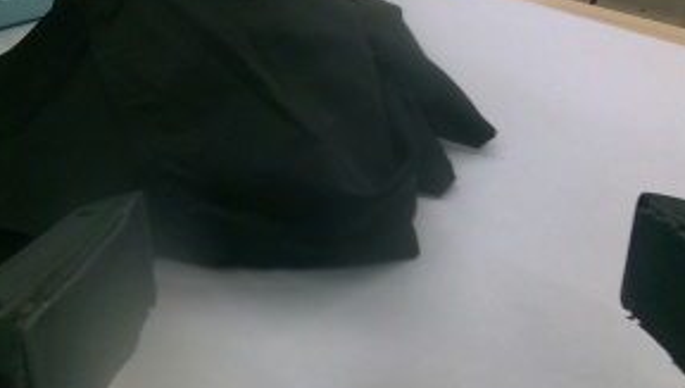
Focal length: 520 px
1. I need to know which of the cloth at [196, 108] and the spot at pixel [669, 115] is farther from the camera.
spot at pixel [669, 115]
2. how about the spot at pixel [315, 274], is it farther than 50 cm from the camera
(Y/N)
N
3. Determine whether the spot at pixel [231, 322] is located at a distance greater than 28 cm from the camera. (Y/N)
N
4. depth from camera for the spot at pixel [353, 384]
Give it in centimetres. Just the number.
15.5
